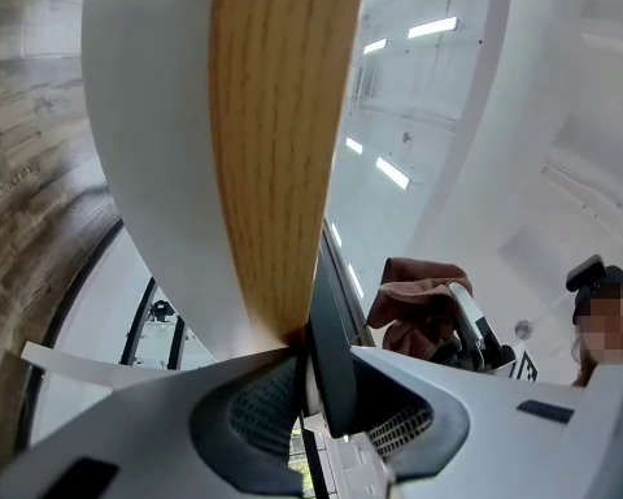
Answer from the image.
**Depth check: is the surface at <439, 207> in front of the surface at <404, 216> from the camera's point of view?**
yep

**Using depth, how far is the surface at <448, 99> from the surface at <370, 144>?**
distance from the surface at <448, 99> to the surface at <370, 144> is roughly 280 cm

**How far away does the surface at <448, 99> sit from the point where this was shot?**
The range from the camera to the surface at <448, 99> is 241 cm.

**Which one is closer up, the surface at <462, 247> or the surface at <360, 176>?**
Between the surface at <462, 247> and the surface at <360, 176>, the lens is nearest to the surface at <462, 247>.

